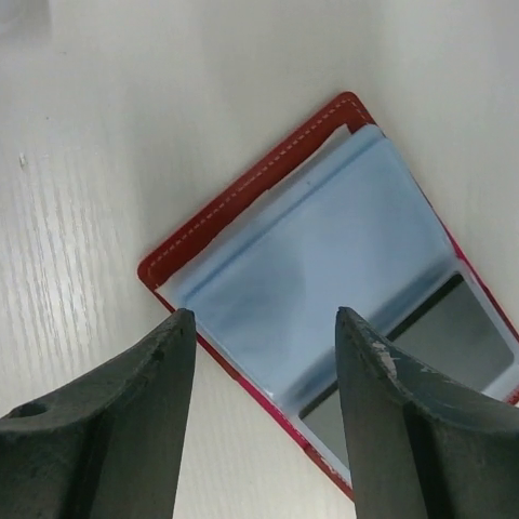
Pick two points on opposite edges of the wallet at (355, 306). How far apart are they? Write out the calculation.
Physical size ~ 10.5 cm
Opposite edges: (251, 394), (447, 231)
Size in pixels = sqrt((447 - 251)**2 + (394 - 231)**2) = 255 px
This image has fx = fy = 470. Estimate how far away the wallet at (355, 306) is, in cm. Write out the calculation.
Distance = focal length * physical size / size in pixels = 470 * 10.5 / 255 = 19.4 cm
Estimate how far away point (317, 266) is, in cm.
18.4
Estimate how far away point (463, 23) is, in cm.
18.3
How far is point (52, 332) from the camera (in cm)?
17.0
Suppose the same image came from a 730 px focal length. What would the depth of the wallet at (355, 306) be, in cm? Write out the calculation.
Distance = focal length * physical size / size in pixels = 730 * 10.5 / 255 = 30.1 cm
